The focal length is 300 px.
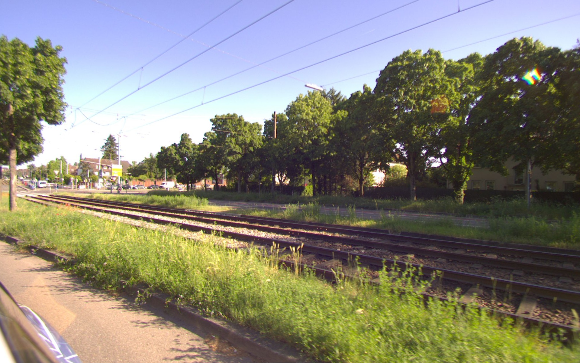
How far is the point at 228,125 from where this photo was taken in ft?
140

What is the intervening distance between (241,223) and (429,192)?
3080 cm

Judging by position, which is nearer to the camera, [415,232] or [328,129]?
[415,232]

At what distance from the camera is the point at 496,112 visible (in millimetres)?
20407

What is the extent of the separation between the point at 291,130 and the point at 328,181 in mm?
18928

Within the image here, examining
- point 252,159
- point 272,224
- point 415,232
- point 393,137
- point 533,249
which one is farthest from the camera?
point 252,159

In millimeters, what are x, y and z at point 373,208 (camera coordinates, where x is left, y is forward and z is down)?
(-6777, 23256, 2110)

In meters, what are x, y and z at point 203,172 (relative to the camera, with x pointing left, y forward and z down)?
(14.13, 52.11, -1.34)

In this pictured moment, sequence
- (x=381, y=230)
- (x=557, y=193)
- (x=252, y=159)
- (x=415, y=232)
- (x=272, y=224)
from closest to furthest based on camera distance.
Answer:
(x=415, y=232), (x=381, y=230), (x=272, y=224), (x=557, y=193), (x=252, y=159)

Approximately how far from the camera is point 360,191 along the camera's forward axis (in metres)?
44.1

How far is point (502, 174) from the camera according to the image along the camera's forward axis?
29.3 metres

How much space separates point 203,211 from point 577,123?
2094cm

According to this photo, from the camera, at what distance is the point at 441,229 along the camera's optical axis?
9256 mm

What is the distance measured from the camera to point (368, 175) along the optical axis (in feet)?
131

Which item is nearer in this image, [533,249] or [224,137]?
[533,249]

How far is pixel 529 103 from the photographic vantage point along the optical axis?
666 inches

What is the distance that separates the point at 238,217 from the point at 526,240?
11.6 metres

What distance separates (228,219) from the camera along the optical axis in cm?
1499

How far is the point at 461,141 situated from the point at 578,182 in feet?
46.4

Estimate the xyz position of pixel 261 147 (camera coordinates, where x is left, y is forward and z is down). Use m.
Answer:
(3.62, 45.70, -4.88)

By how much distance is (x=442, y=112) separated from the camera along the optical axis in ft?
72.8

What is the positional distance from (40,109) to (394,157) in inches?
1020
